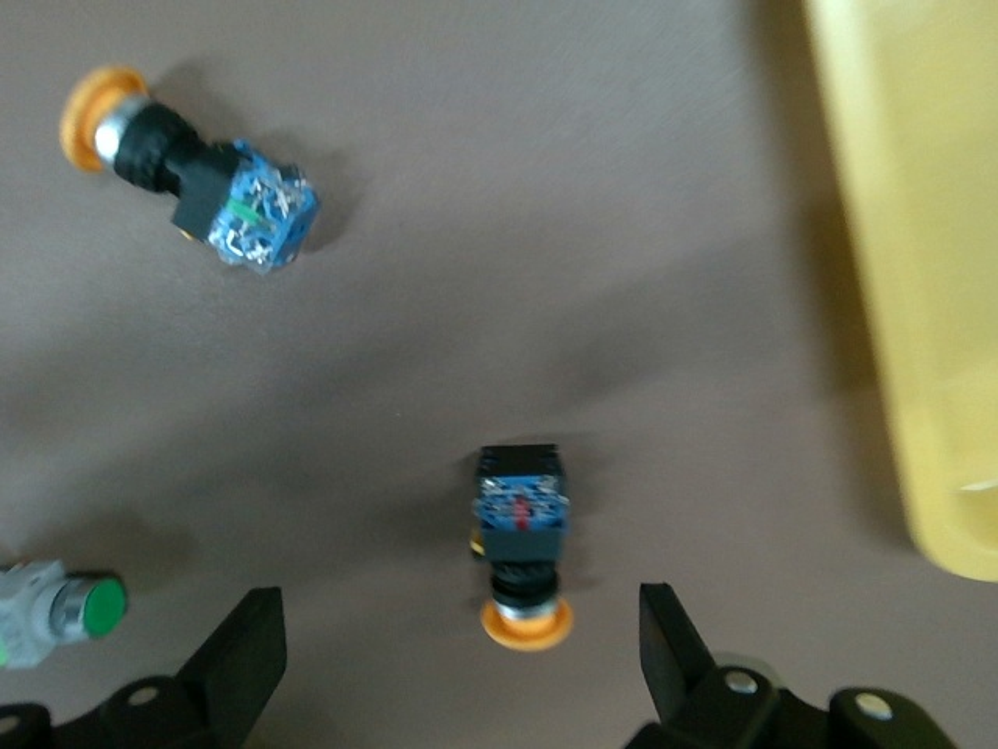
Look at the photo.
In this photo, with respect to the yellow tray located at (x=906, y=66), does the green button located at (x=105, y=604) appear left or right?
Left.
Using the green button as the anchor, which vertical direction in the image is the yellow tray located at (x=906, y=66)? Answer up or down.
Up.
